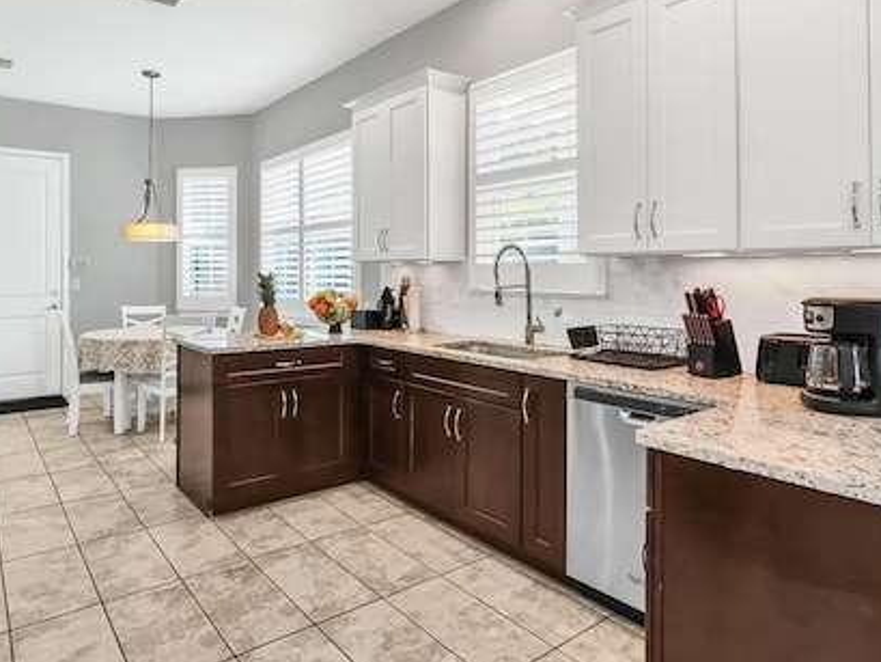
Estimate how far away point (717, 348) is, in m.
2.37
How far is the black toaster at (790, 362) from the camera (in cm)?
221.5
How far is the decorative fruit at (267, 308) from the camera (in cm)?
379.9
